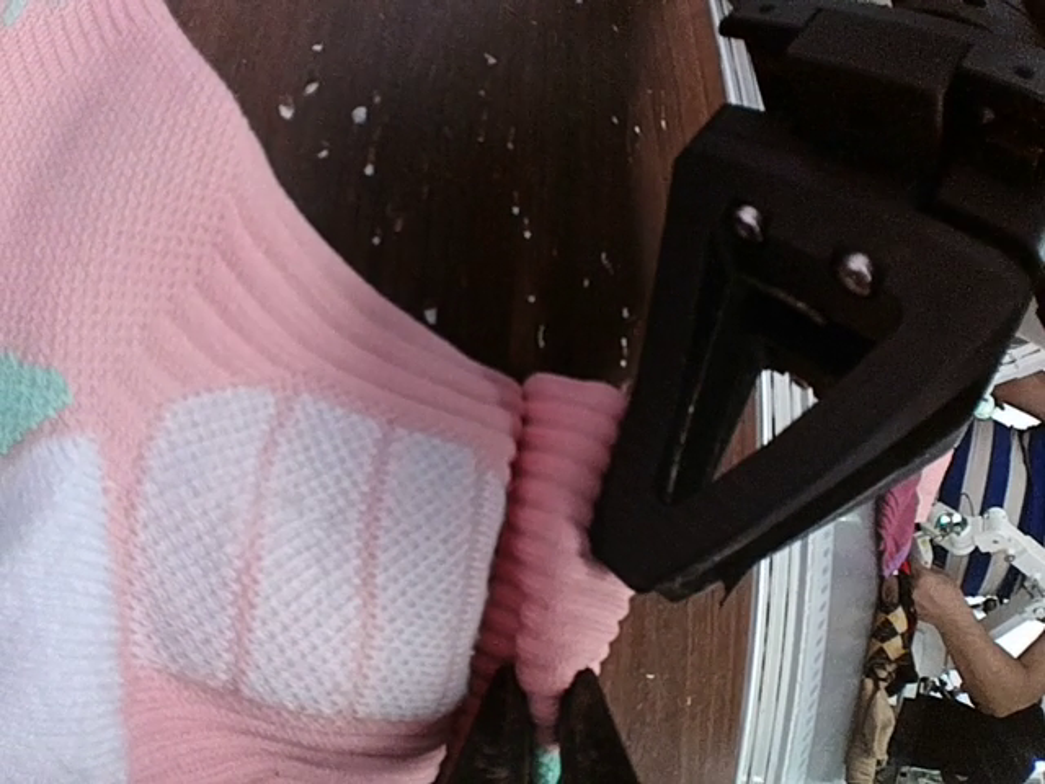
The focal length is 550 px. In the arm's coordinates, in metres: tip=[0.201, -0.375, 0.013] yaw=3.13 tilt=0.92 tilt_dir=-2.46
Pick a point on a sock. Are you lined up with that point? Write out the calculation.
Sock: at (255, 469)
Going straight down, the gripper lands at: (491, 672)
Error right in the image: about -0.052 m
Error up in the image: about 0.042 m
Image right, in the arm's axes = (cos(yaw), sin(yaw)) = (cos(3.13), sin(3.13)) = (-1.000, 0.012)
Image up, in the arm's axes = (-sin(yaw), cos(yaw)) = (-0.012, -1.000)
Move = error right * image right + error up * image up = -0.052 * (-1.000, 0.012) + 0.042 * (-0.012, -1.000) = (0.051, -0.043) m
Target = tip + move = (0.201, -0.375) + (0.051, -0.043) = (0.252, -0.418) m
Distance to move = sqrt(0.051^2 + (-0.043)^2) = 0.067 m
Lined up (within 0.02 m)? 0.067 >= 0.02, so no
